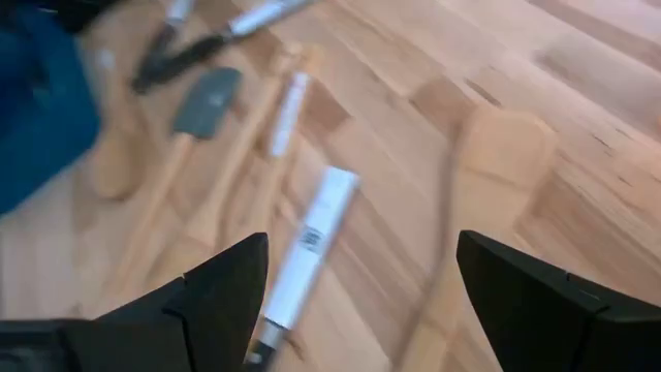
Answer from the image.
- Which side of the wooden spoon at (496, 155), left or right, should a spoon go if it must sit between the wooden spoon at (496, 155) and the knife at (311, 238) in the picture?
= left
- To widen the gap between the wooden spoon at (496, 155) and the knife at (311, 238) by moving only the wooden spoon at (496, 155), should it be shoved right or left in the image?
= right
